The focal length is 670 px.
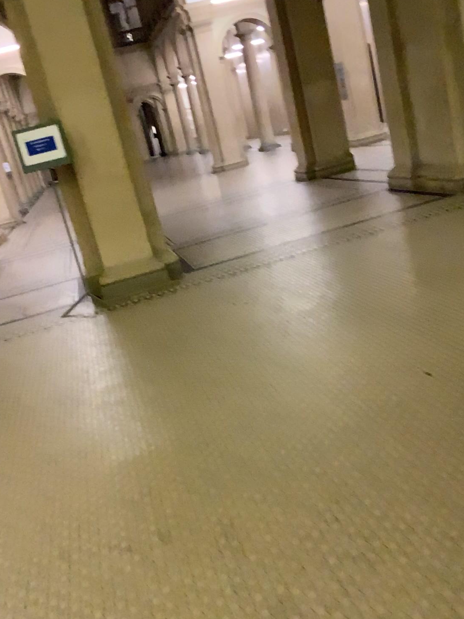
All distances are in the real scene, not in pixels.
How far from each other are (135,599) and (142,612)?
72 millimetres

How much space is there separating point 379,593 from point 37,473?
6.39ft

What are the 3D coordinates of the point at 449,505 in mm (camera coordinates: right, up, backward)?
(754, -681, -2341)

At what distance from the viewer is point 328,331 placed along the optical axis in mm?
4344

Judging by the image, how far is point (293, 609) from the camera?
204 cm

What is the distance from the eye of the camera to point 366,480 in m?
2.61

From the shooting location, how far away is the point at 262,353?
4.25 metres

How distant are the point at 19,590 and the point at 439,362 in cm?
225

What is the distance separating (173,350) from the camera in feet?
15.4

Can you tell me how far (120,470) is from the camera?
318 cm

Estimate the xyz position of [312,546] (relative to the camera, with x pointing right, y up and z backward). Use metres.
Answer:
(0.28, -0.81, -2.30)

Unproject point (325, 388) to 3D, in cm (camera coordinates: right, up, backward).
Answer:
(49, -41, -353)

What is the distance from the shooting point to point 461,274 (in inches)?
188

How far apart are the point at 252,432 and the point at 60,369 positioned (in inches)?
84.7

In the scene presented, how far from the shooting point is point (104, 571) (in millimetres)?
2442

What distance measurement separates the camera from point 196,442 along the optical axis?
3.29 meters

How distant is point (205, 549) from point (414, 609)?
0.79 metres
